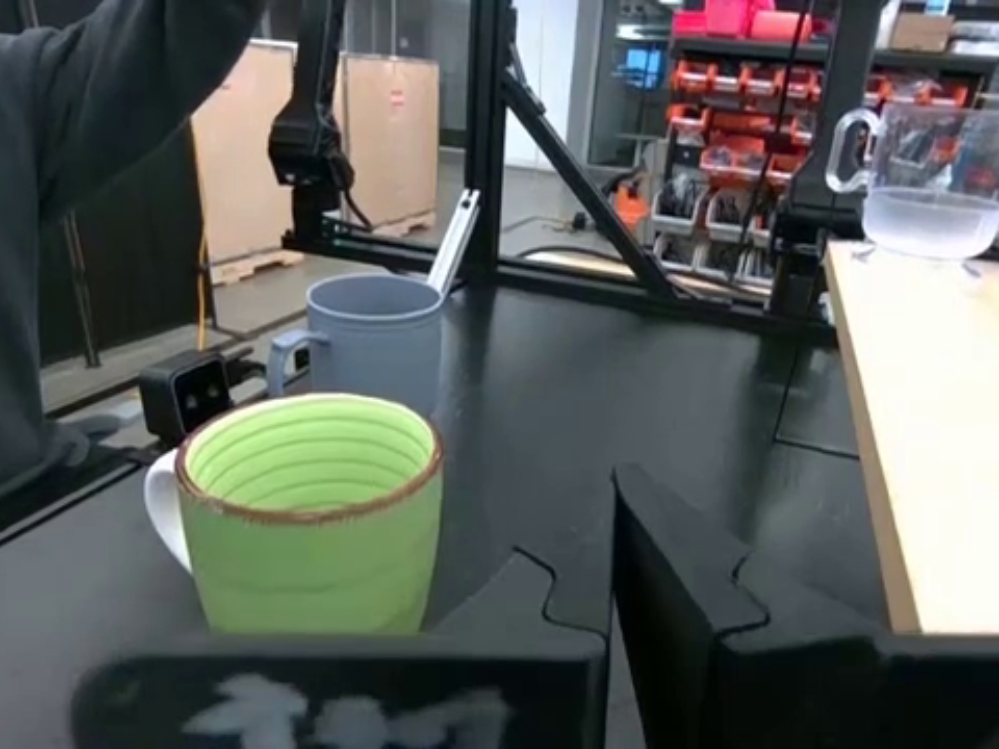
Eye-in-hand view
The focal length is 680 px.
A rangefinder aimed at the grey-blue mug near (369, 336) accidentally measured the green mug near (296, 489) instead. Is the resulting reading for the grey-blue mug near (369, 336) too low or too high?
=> too low
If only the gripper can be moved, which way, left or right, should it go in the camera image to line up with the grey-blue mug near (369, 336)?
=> left
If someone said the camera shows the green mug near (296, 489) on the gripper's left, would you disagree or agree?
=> agree
